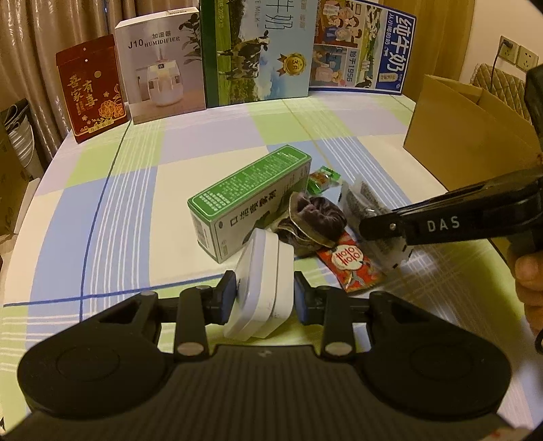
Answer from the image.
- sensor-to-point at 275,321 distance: 0.130 metres.
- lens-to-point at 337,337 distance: 0.067 metres.
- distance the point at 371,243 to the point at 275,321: 0.113 metres.
